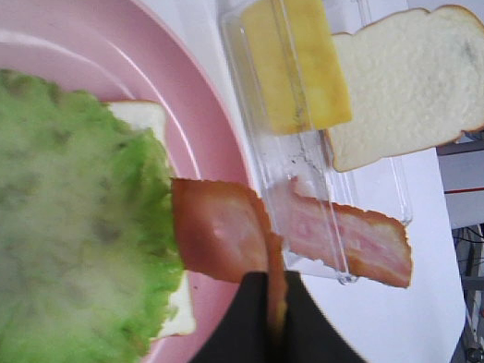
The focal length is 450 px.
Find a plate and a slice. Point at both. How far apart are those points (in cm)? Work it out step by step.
Plate: pixel (80, 35), depth ≈ 19.6 cm
Slice: pixel (421, 69), depth ≈ 33.9 cm
Gap across the image ≈ 19.5 cm
Depth gap = 33.9 − 19.6 = 14.3 cm
Total distance = √(gap across the image² + depth gap²) = √(19.5² + 14.3²) = 24.2 cm
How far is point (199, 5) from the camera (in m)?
0.279
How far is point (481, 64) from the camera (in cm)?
33.2
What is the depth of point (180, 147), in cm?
23.5
